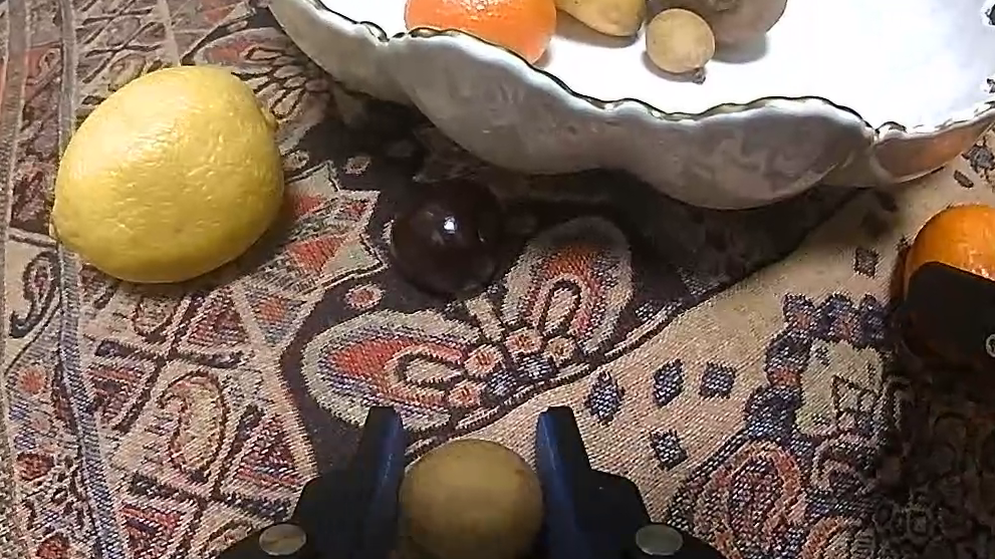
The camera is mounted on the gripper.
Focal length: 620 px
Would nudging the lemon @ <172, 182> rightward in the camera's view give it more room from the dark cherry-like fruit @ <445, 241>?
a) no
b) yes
a
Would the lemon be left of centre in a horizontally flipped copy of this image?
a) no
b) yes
a
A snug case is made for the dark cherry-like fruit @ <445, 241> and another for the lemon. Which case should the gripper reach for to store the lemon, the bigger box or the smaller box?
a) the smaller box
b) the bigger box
b
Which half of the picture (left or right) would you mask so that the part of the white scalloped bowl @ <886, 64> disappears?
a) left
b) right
b
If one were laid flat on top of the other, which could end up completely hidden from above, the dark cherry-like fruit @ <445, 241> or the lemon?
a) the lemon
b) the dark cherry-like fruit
b
